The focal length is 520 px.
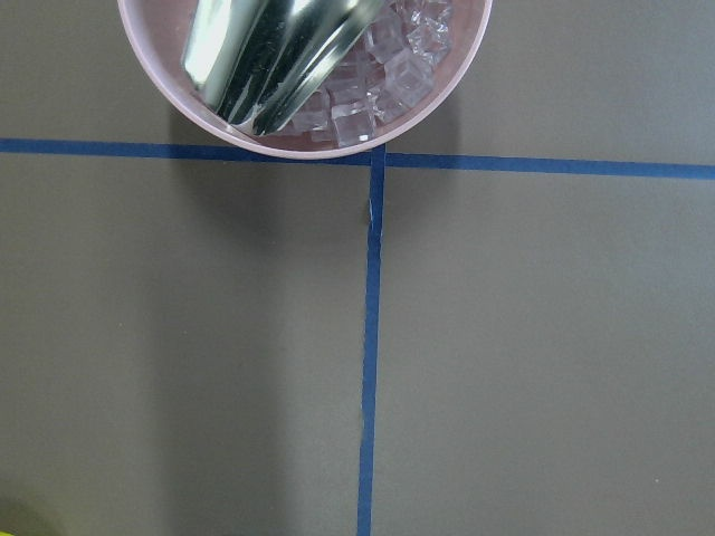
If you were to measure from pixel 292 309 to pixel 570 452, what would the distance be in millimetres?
229

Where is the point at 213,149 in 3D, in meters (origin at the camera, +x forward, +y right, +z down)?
(0.368, -0.103, -0.084)

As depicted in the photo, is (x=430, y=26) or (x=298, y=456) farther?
(x=298, y=456)

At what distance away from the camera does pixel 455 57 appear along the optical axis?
11.69 inches

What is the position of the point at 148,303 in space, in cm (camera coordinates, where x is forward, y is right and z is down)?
(37.1, -15.1, 2.6)

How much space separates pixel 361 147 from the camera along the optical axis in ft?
0.891

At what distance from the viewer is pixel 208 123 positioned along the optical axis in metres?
0.277

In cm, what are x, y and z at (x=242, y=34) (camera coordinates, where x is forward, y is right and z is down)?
(29.0, -6.5, -13.1)

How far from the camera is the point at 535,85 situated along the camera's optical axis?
1.217 ft

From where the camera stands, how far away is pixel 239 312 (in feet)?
1.221

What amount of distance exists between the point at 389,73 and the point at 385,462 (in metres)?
0.269

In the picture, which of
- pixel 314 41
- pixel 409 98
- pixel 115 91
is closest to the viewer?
pixel 314 41

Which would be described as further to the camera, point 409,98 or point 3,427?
point 3,427

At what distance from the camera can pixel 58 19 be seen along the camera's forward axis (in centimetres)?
36.3

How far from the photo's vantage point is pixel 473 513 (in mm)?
379

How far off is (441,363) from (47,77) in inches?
13.67

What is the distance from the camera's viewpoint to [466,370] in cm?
37.6

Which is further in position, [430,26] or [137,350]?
[137,350]

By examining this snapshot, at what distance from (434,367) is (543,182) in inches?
6.13

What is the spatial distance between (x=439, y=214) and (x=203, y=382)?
209mm

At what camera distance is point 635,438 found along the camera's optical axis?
38.0cm

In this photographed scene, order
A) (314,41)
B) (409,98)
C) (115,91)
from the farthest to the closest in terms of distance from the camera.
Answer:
(115,91) > (409,98) > (314,41)

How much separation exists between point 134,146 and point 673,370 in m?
0.423
